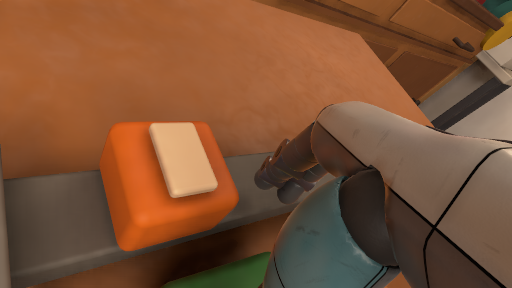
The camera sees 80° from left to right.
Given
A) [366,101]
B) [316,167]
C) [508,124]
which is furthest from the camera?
[508,124]

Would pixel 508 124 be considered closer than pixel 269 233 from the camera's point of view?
No

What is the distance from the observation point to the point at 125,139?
0.18m

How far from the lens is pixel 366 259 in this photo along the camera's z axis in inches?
3.52

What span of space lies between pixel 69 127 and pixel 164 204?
0.465 ft

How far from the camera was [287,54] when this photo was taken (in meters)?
0.54

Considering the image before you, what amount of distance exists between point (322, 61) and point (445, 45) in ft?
4.78

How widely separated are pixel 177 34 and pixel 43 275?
1.052ft

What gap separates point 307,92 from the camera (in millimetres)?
494

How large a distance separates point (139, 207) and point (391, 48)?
60.14 inches

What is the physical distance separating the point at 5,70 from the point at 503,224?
12.93 inches

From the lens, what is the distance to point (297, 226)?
10.3 cm

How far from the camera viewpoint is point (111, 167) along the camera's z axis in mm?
182

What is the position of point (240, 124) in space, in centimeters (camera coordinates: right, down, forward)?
(-1.8, -2.3, 36.3)

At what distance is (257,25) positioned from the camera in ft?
1.79

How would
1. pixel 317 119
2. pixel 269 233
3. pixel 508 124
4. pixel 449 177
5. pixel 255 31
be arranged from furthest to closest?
1. pixel 508 124
2. pixel 255 31
3. pixel 269 233
4. pixel 317 119
5. pixel 449 177

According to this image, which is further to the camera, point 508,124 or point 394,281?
point 508,124

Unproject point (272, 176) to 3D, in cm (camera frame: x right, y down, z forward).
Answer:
(1.2, 2.4, 22.4)

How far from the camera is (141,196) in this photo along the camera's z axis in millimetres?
163

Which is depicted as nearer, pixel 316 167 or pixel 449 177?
pixel 449 177

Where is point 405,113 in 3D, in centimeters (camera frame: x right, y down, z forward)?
(32.5, -6.6, 66.5)

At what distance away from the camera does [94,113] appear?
0.27 m

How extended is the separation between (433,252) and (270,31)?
1.776ft
